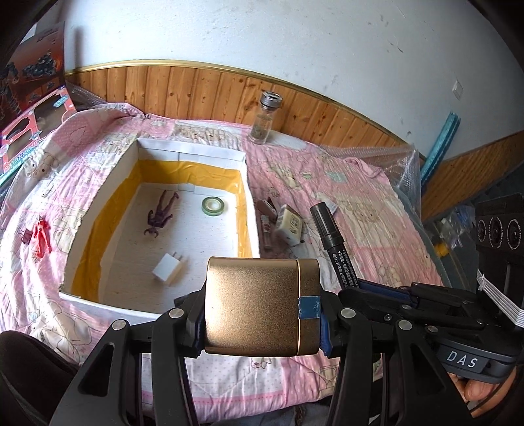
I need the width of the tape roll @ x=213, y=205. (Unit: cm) 4.9 centimetres
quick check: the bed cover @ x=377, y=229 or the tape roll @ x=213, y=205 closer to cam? the tape roll
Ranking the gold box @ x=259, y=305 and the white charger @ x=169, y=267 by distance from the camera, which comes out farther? the white charger
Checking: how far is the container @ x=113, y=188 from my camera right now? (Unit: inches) 9.9 inches
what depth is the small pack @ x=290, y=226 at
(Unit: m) 0.403 metres
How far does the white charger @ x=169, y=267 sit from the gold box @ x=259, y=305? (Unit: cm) 24.8 centimetres
